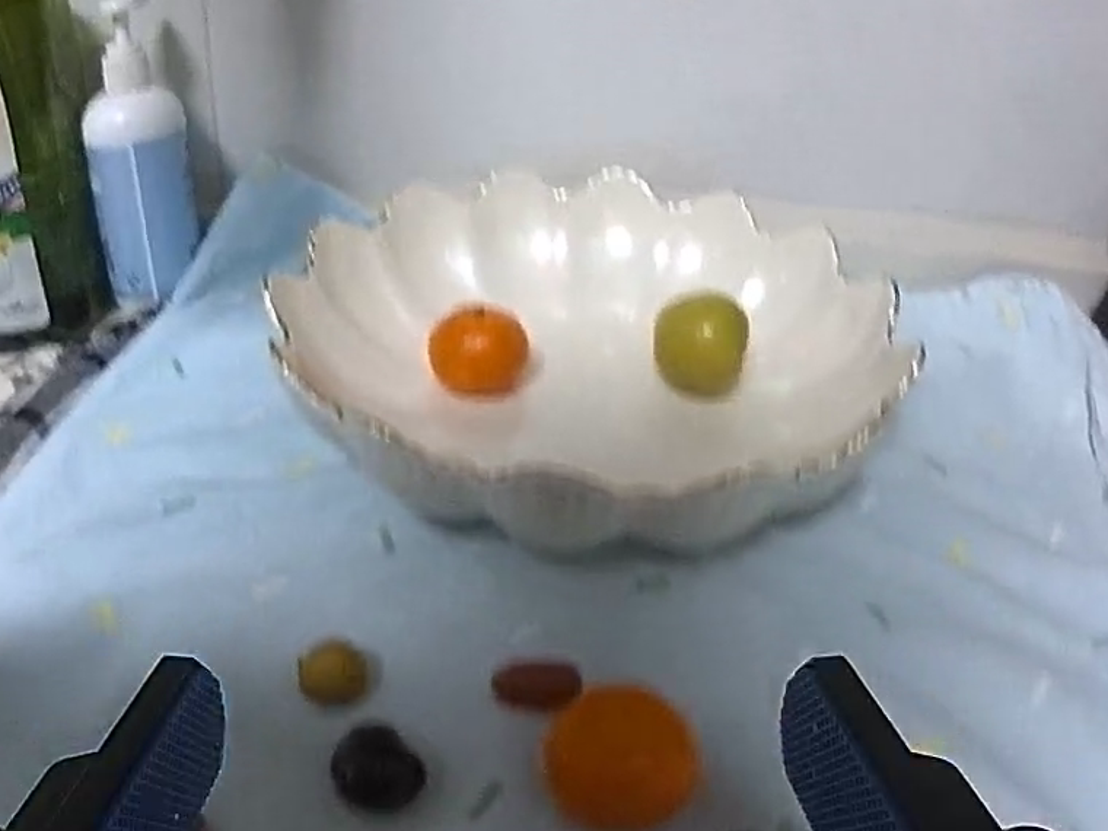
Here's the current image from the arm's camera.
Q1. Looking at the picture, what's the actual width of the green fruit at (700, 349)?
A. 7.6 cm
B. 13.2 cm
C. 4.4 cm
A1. C

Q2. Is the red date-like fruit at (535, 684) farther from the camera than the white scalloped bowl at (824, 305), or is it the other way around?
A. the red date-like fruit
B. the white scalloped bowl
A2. B

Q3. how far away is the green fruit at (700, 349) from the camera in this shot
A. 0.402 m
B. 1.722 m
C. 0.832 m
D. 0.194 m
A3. A

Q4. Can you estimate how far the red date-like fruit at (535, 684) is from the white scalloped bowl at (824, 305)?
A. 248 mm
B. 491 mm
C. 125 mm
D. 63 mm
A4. A

